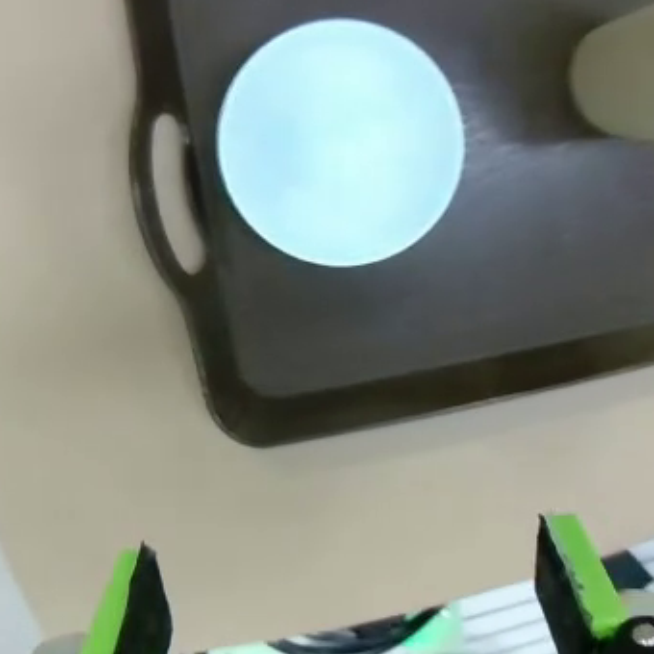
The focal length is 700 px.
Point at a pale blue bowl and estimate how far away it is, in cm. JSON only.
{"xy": [339, 122], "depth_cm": 33.3}
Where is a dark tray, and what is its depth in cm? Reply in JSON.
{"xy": [587, 256], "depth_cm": 39.7}
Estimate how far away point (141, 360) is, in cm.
38.8
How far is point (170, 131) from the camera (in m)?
0.352
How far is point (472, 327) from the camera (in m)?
0.400
